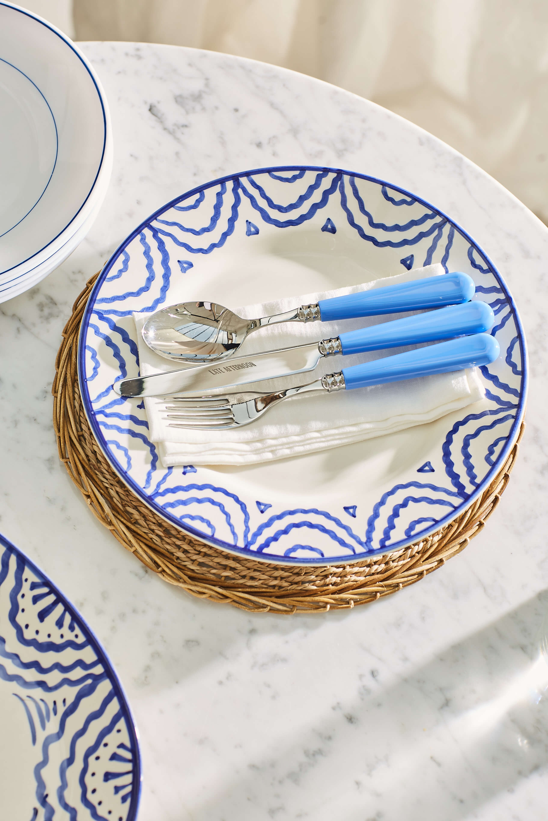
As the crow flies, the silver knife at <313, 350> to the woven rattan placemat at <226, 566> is 14.4 cm.
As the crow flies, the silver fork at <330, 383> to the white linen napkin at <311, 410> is 2.1 cm.
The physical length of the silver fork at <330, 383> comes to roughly 20.3 cm.
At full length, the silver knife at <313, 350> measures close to 23.3 cm.
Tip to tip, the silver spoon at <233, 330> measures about 20.8 cm.
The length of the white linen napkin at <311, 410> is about 20.1 cm.
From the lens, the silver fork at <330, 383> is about 50.9 cm away.
